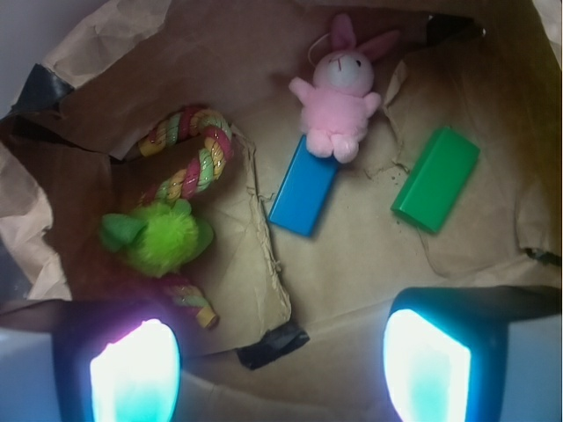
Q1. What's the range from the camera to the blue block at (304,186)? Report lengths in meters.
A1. About 0.19 m

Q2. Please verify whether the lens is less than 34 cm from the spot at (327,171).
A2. Yes

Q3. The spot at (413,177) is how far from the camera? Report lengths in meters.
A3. About 0.18 m

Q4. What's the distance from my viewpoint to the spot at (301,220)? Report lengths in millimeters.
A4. About 189 mm

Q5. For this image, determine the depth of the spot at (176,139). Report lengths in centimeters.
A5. About 20 cm

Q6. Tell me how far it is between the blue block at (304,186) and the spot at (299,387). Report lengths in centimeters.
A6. About 14 cm

